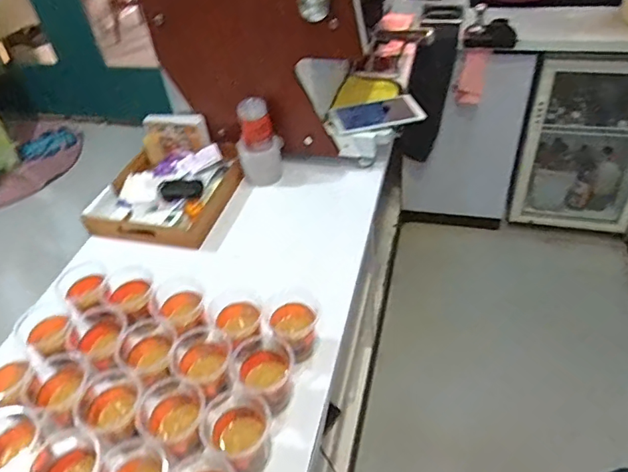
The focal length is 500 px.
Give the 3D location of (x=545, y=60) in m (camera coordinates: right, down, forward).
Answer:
(0.785, -0.596, 1.689)

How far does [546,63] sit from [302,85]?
1.065m

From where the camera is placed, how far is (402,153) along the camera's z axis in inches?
82.02

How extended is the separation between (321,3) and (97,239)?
0.704 meters

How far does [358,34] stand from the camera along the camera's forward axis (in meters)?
0.963

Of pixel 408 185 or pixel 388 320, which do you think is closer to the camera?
pixel 408 185

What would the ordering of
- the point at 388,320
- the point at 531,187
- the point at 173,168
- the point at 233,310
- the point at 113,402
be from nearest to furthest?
the point at 113,402, the point at 233,310, the point at 173,168, the point at 531,187, the point at 388,320

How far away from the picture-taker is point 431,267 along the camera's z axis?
2.406 metres

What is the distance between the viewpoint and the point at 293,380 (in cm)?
78.2

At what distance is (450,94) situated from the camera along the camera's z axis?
1784mm

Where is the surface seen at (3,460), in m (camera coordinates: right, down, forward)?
(-0.424, 0.306, 0.681)

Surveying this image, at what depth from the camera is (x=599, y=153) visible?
190.3 cm

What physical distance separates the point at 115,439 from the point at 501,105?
160.7 centimetres

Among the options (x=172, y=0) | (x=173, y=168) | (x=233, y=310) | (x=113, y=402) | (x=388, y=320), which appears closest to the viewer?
(x=113, y=402)

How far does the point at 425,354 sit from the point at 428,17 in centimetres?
156.8

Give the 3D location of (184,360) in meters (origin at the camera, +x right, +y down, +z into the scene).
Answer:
(-0.200, 0.192, 0.767)

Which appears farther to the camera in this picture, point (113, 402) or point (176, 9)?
point (176, 9)

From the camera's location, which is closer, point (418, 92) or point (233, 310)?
point (233, 310)

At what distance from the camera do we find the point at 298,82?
3.552 feet

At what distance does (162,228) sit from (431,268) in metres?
1.652

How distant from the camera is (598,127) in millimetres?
1839

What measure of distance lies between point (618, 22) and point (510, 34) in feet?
0.998

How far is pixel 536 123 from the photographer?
1859 millimetres
